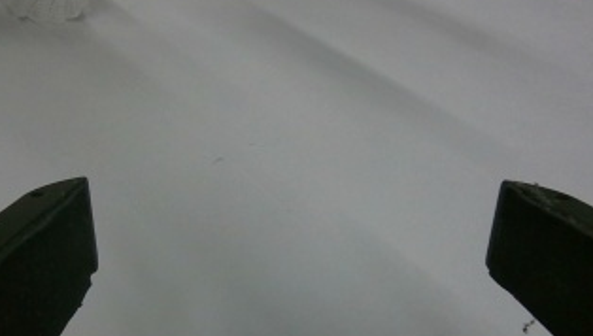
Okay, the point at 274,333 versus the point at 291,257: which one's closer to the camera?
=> The point at 274,333.
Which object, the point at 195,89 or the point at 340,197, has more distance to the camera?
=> The point at 195,89.
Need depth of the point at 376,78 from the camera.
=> Approx. 10.1 inches.
